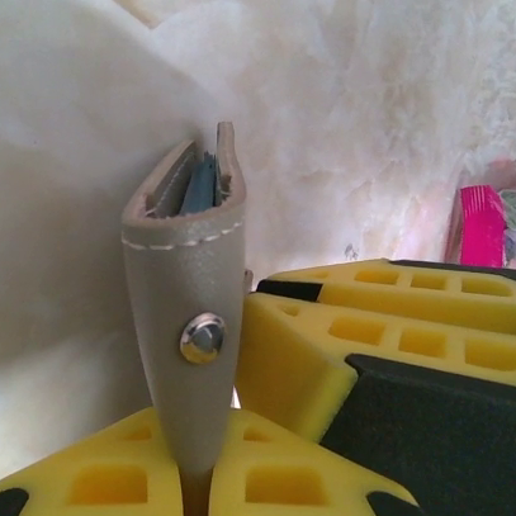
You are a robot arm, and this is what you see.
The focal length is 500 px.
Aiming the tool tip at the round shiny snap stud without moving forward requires 0.1 centimeters right and 3.6 centimeters up.
